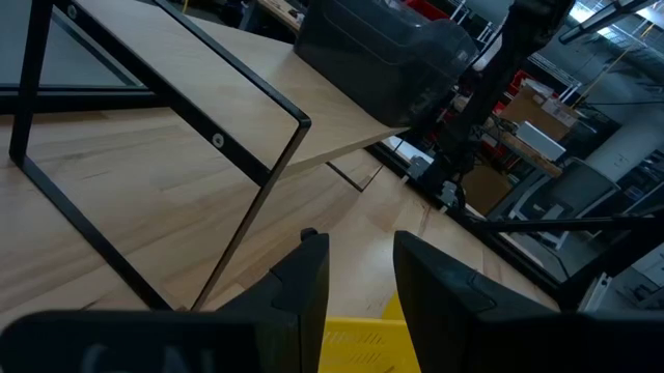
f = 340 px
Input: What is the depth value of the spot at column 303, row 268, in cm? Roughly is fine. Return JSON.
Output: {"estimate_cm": 8}
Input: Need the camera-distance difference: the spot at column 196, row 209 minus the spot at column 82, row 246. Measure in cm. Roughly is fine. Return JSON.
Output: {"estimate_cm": 9}
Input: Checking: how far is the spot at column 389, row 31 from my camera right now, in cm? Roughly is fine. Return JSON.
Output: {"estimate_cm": 37}
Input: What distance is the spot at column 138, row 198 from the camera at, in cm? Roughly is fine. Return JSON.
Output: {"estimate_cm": 30}
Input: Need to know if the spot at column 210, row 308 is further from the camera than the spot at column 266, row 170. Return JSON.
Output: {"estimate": true}
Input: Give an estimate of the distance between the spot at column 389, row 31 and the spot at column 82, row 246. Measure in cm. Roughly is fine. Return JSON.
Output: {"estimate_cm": 35}
